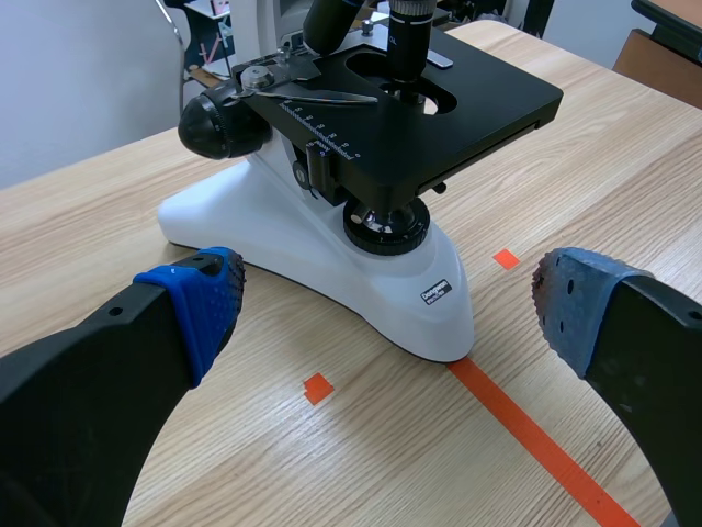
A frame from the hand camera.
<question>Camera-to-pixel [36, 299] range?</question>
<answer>0.370 m.</answer>
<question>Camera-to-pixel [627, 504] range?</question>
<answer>0.277 m.</answer>
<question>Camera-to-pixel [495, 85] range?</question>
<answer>0.252 m.</answer>
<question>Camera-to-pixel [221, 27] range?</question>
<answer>1.057 m.</answer>
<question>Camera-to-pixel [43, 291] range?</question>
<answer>0.375 m.</answer>
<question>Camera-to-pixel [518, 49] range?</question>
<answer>0.674 m.</answer>
